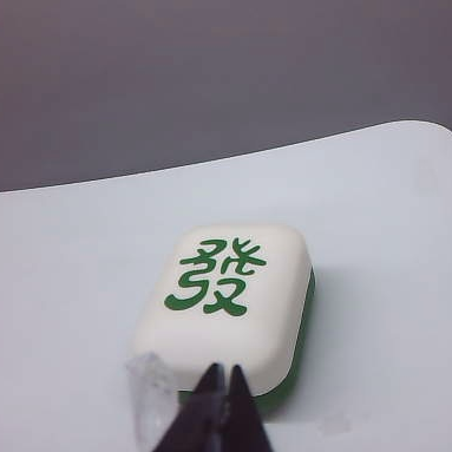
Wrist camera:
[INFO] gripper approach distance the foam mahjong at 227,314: 13.3 cm
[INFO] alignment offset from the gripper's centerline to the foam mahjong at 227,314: left by 1.8 cm, down by 12.7 cm
